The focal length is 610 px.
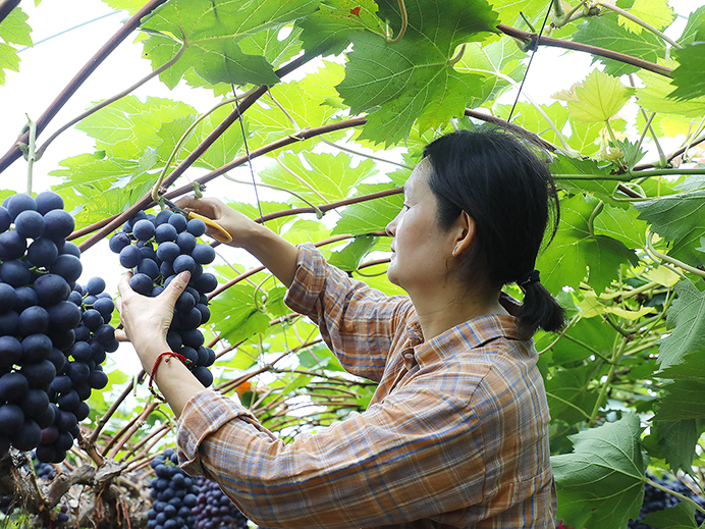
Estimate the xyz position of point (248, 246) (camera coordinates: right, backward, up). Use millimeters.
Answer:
(-239, -1399, 42)

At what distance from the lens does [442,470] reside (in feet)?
3.11

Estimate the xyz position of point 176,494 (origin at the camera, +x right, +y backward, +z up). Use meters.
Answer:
(-0.61, -2.11, -0.80)

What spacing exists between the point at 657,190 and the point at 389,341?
2.61 ft

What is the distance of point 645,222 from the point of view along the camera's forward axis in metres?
1.58

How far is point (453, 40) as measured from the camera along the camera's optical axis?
1.15 metres

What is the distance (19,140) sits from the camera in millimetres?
929

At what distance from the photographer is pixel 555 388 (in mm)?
2270

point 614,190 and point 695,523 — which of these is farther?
point 695,523

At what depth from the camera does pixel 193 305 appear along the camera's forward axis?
1059 millimetres

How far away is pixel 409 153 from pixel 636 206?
0.58 m

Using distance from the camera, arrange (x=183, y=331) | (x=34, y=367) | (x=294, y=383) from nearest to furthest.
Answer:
1. (x=34, y=367)
2. (x=183, y=331)
3. (x=294, y=383)

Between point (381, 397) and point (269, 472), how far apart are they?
16.4 inches

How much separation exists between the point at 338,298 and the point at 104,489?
0.91 meters

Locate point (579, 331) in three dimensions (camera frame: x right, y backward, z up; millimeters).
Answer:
(811, -2188, -241)

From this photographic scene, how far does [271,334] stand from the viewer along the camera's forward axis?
246 cm

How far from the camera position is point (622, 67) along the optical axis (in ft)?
4.62

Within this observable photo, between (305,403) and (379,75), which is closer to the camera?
(379,75)

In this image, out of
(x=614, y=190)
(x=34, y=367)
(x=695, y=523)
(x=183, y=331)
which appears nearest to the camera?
(x=34, y=367)

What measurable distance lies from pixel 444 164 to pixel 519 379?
1.47 ft

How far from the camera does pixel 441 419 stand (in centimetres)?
96

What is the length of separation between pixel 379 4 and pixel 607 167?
596 millimetres

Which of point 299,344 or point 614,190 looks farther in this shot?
point 299,344
